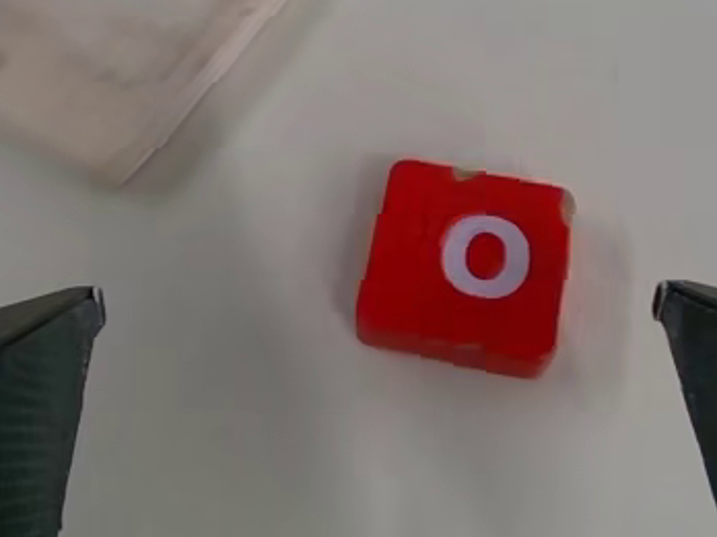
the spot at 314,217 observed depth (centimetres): 15.1
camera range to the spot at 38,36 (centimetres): 15.9
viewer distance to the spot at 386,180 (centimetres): 15.3
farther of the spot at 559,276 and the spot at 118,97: spot at 118,97
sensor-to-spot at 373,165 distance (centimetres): 15.4
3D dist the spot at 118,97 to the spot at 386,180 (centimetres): 5.4
